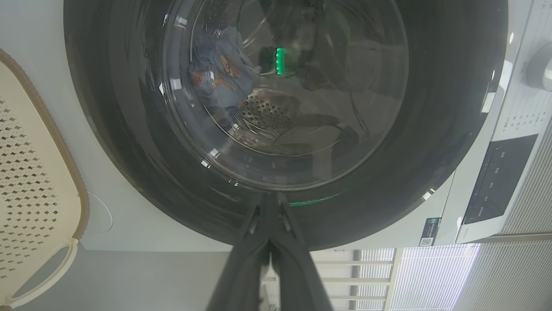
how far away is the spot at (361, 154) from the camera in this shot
13.4 inches
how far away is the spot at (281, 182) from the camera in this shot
14.6 inches
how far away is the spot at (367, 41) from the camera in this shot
12.0 inches
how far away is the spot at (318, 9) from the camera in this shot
12.0 inches
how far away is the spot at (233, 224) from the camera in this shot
14.6 inches
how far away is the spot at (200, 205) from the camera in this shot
14.3 inches
